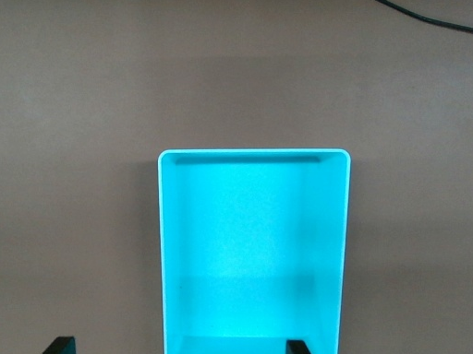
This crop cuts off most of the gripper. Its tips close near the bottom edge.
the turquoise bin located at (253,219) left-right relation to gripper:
right
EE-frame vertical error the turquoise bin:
up 1 cm
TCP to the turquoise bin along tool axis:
40 cm
